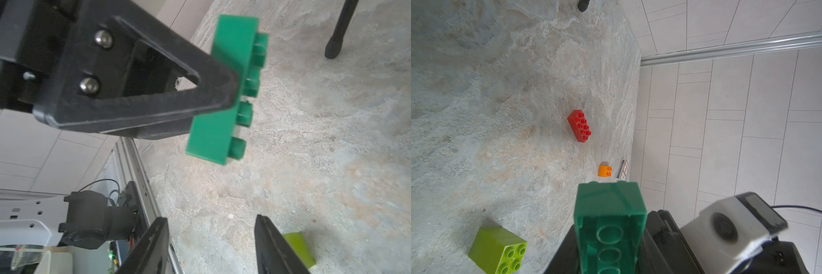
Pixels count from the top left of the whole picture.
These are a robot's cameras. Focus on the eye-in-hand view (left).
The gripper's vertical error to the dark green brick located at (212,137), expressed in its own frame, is 4.4 centimetres up.
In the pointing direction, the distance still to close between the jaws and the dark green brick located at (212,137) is 0.6 centimetres.
